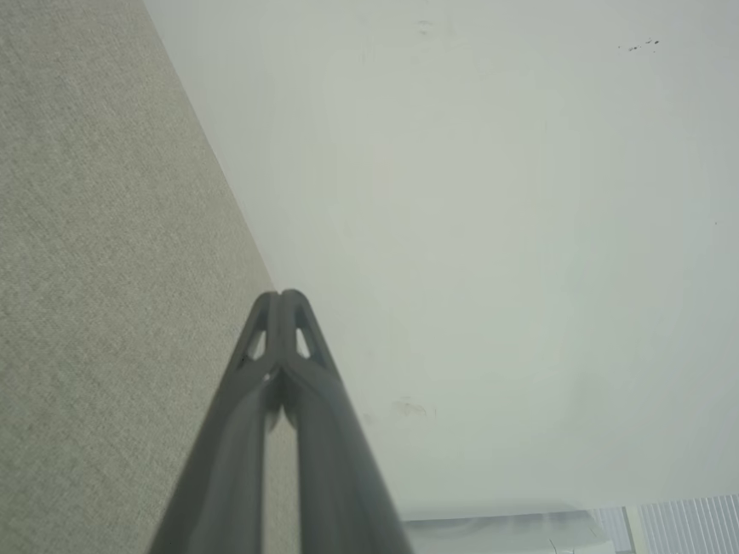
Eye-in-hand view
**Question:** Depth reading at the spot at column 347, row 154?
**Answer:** ~62.0 cm.

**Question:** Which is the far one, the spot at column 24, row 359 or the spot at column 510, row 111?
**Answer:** The spot at column 510, row 111.

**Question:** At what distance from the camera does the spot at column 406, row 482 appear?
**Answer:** ~114.8 cm.

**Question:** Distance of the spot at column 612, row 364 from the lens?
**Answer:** ~93.2 cm.

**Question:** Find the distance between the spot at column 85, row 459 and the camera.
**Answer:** ~16.9 cm.

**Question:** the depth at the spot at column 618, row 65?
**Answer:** ~59.2 cm.

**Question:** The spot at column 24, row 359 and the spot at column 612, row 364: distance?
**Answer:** ~101.4 cm.

